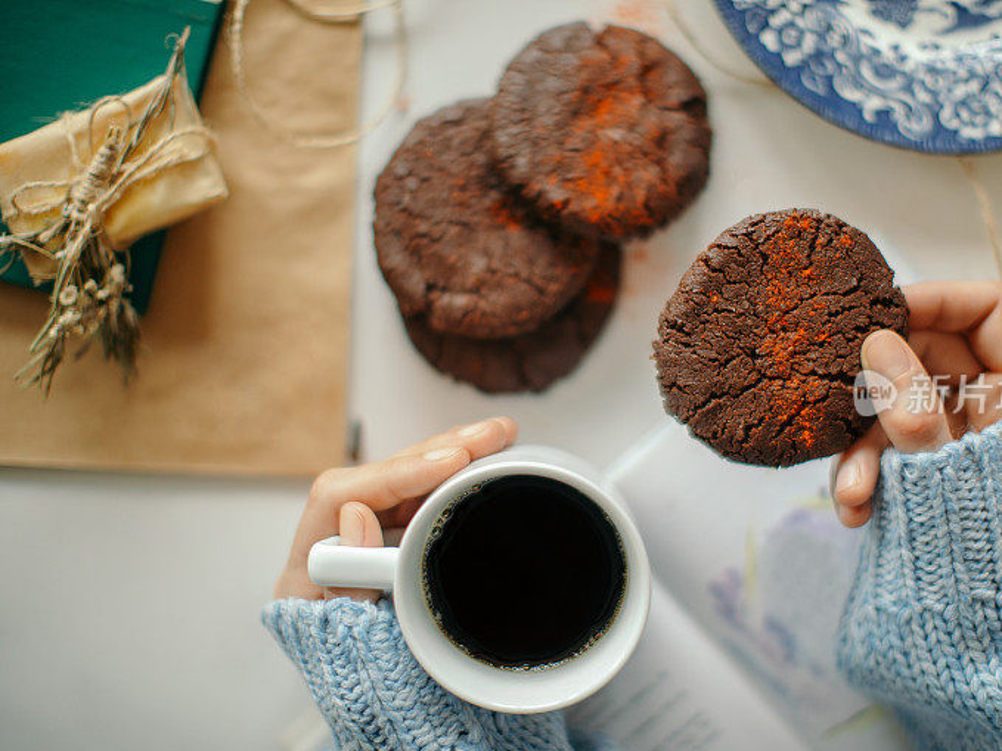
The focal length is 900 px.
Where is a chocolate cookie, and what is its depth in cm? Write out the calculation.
Pixel: (776, 337)
Edges: (717, 449), (838, 219)
Span in pixels = sqrt((838 - 717)**2 + (449 - 219)**2) = 260 px
Actual span ~ 9.0 cm
Depth = focal length * actual span / span in pixels = 900 * 9.0 / 260 = 31.2 cm
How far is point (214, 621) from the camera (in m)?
0.415
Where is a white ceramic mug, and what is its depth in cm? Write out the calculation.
Pixel: (437, 641)
Edges: (307, 558), (647, 617)
Span in pixels = sqrt((647 - 307)**2 + (617 - 558)**2) = 345 px
Actual span ~ 11.2 cm
Depth = focal length * actual span / span in pixels = 900 * 11.2 / 345 = 29.2 cm
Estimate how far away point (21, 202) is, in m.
0.368
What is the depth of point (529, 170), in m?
0.366
